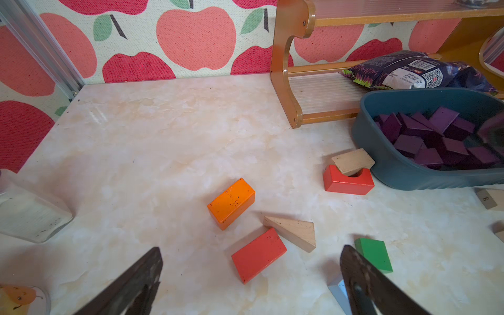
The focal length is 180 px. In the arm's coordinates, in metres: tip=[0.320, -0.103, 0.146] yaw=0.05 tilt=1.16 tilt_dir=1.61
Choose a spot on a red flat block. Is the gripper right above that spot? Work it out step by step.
Red flat block: at (258, 255)
Where the gripper would land: (247, 281)
Offset right in the image ≈ 0.013 m
Offset up in the image ≈ 0.023 m
Image right, in the arm's axes = (cos(yaw), sin(yaw)) = (cos(0.05), sin(0.05)) = (0.999, 0.050)
Image up, in the arm's axes = (-sin(yaw), cos(yaw)) = (-0.050, 0.999)
Move = offset right × image right + offset up × image up = 0.013 × (0.999, 0.050) + 0.023 × (-0.050, 0.999) = (0.012, 0.024) m
New position = tip + move = (0.320, -0.103) + (0.012, 0.024) = (0.332, -0.079) m
Distance to move = √(0.012² + 0.024²) = 0.027 m
Lined up (within 0.02 m)? 0.027 ≥ 0.02, so no
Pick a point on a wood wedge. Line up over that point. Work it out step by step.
Wood wedge: at (293, 232)
Where the gripper would land: (247, 281)
Offset right in the image ≈ 0.053 m
Offset up in the image ≈ 0.043 m
Image right, in the arm's axes = (cos(yaw), sin(yaw)) = (cos(0.05), sin(0.05)) = (0.999, 0.050)
Image up, in the arm's axes = (-sin(yaw), cos(yaw)) = (-0.050, 0.999)
Move = offset right × image right + offset up × image up = 0.053 × (0.999, 0.050) + 0.043 × (-0.050, 0.999) = (0.051, 0.046) m
New position = tip + move = (0.320, -0.103) + (0.051, 0.046) = (0.371, -0.057) m
Distance to move = √(0.051² + 0.046²) = 0.069 m
Already lined up (within 0.02 m)? 0.069 ≥ 0.02, so no
